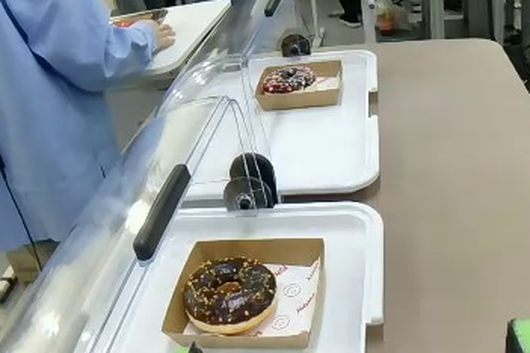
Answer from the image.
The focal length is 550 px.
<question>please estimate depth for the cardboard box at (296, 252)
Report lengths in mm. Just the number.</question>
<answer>570</answer>
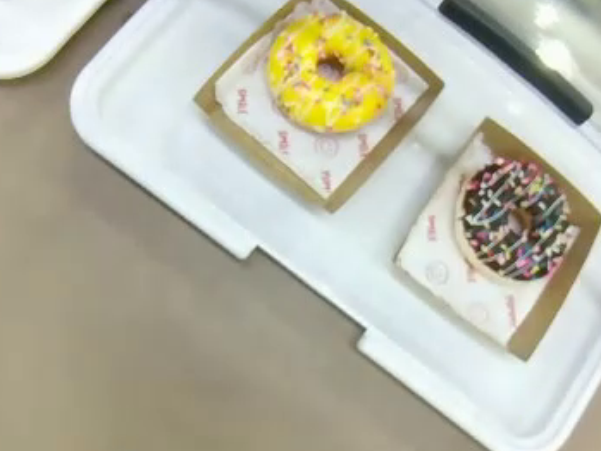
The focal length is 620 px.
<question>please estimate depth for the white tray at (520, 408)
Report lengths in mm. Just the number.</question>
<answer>453</answer>
